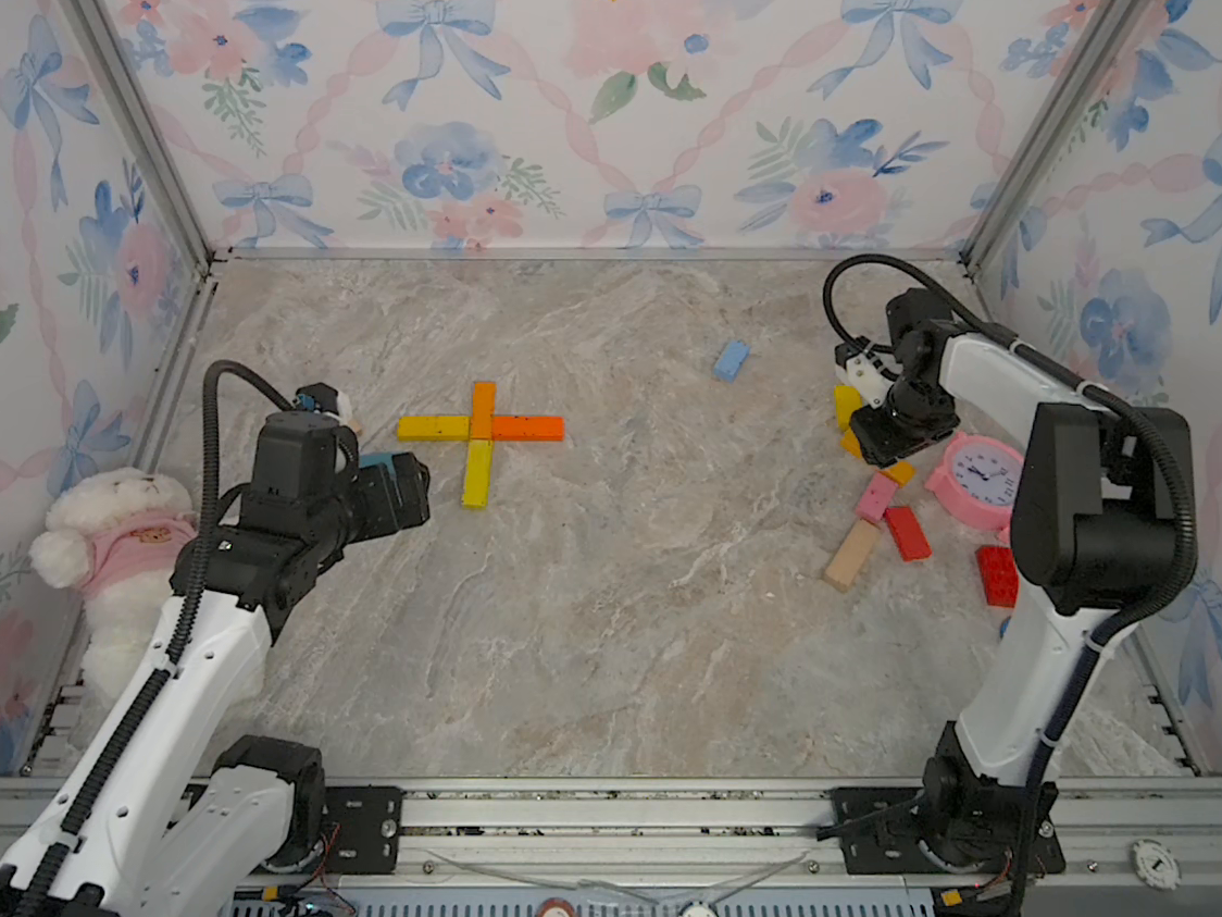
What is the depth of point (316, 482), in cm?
63.1
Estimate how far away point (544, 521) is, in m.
0.957
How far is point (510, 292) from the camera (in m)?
1.181
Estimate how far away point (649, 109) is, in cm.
107.4
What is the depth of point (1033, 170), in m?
1.099
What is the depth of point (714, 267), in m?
1.223
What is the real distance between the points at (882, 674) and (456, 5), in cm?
88.5
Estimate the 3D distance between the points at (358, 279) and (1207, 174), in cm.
102.8
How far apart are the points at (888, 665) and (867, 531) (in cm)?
14.8
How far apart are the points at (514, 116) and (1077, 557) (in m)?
0.805
